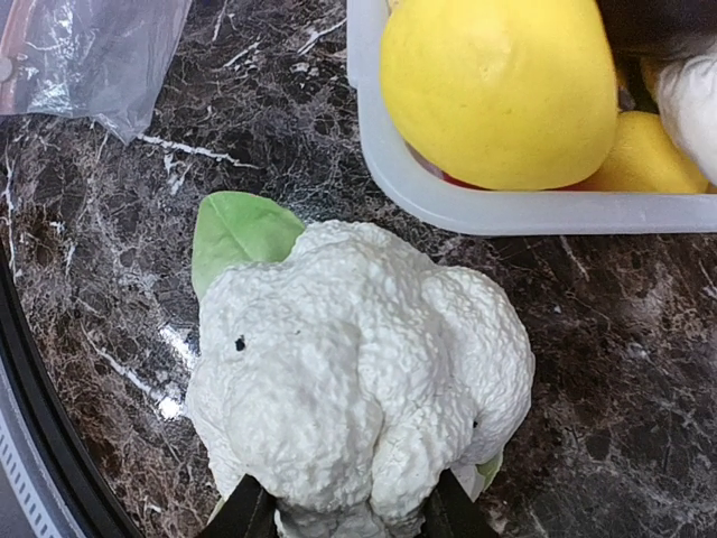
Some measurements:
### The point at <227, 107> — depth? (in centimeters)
Depth: 28.1 centimeters.

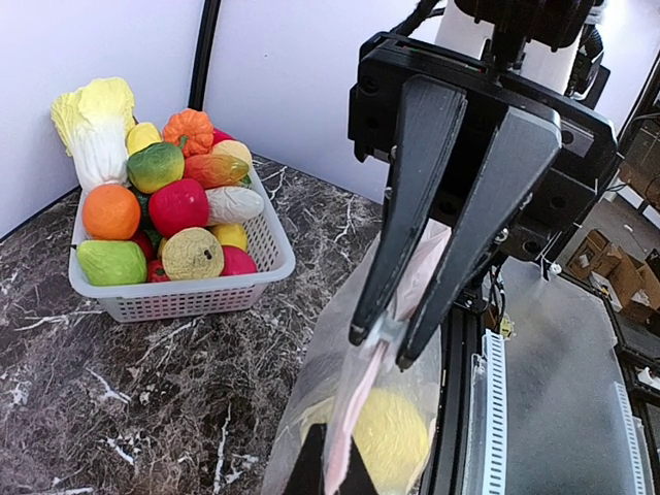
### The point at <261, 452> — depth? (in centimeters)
Depth: 33.3 centimeters.

